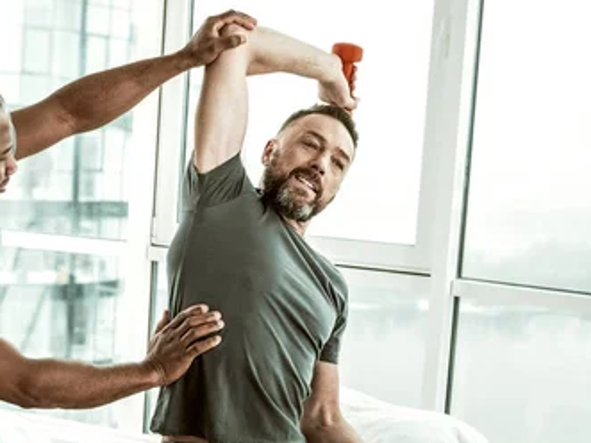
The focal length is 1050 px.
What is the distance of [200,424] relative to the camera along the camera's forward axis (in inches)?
79.6

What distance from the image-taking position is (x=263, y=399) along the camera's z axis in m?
2.05

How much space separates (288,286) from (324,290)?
111mm

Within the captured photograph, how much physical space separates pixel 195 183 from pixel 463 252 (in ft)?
4.08

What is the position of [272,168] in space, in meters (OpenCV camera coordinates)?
(-0.05, -0.11, 2.22)

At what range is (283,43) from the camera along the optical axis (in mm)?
2249

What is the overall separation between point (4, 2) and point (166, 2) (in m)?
0.66

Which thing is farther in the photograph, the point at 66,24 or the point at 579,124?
the point at 66,24

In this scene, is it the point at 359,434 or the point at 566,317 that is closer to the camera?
the point at 359,434

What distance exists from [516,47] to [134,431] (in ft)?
5.72

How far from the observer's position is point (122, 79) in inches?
87.4

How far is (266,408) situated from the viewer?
205cm

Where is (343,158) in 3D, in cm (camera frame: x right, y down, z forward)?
(10, -13, 226)

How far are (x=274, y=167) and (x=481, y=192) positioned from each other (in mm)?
1064

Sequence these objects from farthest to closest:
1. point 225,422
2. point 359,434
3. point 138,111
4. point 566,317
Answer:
point 138,111 > point 566,317 > point 359,434 > point 225,422

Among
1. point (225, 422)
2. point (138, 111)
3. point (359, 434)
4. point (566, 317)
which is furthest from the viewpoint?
point (138, 111)

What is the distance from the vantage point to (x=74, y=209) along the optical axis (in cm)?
367

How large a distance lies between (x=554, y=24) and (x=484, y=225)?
589mm

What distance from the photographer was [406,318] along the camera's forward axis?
3.19m

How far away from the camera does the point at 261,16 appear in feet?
11.1

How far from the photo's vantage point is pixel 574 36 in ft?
9.79

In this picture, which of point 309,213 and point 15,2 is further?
point 15,2

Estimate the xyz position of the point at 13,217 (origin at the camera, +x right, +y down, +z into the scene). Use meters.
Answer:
(-1.02, -0.02, 3.73)
